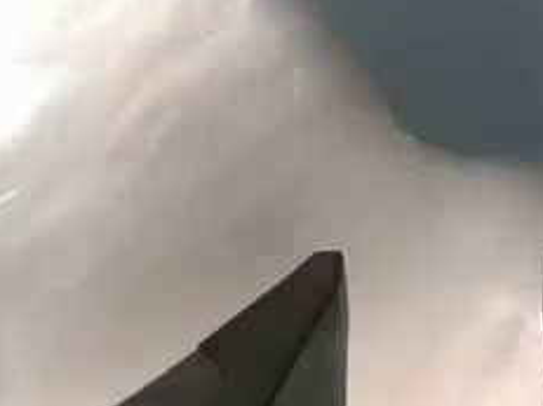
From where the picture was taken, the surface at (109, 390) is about five inches away.
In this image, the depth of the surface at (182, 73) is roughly four inches.
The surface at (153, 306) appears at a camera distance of five inches.
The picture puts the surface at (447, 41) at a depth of five inches.
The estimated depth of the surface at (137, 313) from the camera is five inches.
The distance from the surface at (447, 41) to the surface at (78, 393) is three inches.
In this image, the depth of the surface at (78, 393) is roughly five inches.
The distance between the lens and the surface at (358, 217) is five inches.
